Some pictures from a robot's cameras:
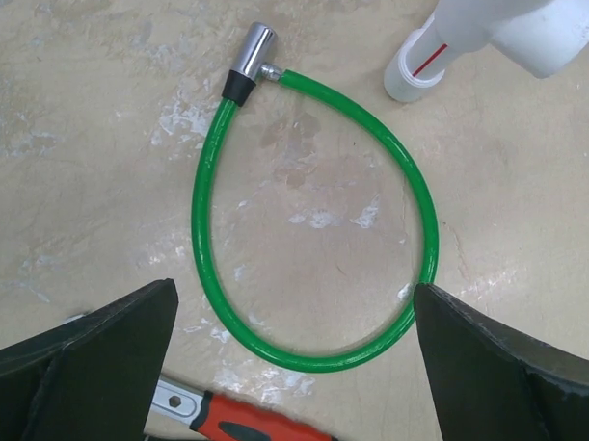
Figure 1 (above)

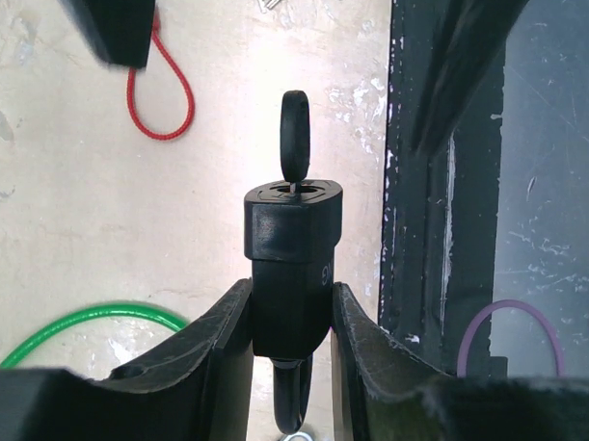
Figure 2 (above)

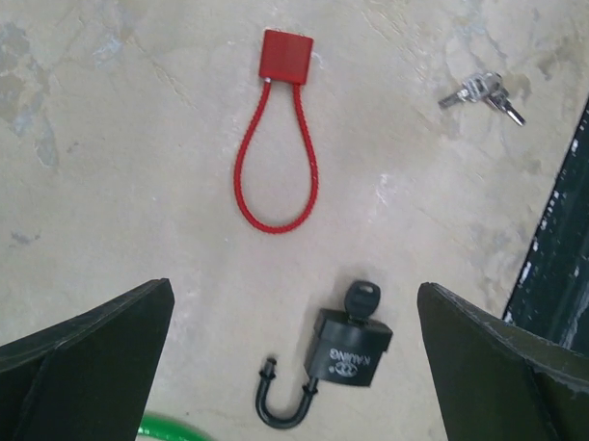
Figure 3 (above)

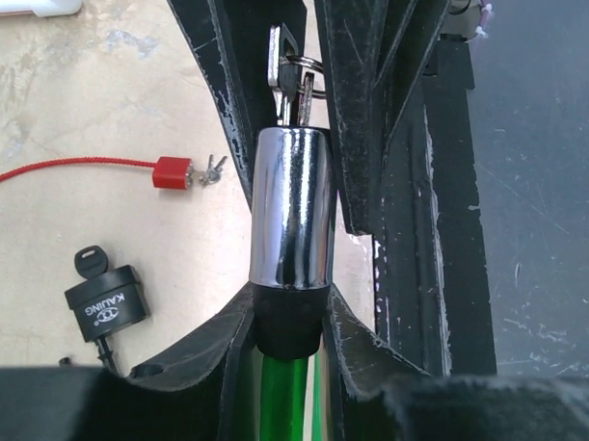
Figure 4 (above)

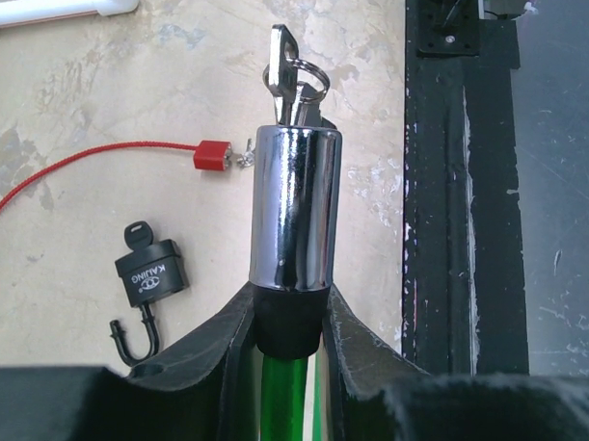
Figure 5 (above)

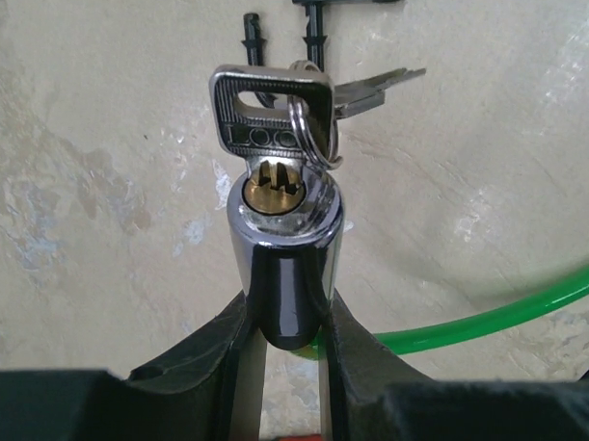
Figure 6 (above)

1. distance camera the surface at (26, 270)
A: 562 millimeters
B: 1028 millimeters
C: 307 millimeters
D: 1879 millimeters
C
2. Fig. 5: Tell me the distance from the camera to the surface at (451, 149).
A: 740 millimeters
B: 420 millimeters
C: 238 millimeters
B
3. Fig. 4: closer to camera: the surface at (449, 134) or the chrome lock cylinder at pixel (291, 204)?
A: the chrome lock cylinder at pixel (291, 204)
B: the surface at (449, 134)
A
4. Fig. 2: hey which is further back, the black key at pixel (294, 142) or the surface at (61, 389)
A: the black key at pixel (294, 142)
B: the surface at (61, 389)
A
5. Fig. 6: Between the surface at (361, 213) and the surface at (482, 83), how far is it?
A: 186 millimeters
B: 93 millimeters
B
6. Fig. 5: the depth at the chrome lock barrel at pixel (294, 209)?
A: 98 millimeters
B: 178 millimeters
A
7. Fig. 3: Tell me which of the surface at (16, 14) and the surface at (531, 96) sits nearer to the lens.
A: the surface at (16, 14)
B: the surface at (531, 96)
A
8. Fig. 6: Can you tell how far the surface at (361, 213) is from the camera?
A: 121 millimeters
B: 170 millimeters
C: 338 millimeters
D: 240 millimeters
D
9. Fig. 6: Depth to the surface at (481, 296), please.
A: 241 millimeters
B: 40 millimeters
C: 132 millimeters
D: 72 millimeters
A
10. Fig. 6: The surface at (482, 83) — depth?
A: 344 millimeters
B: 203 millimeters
B
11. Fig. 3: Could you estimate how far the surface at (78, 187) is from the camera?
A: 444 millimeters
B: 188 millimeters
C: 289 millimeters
C
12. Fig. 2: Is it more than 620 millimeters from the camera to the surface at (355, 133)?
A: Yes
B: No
B
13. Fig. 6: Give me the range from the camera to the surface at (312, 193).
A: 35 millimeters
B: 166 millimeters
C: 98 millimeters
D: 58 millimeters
C
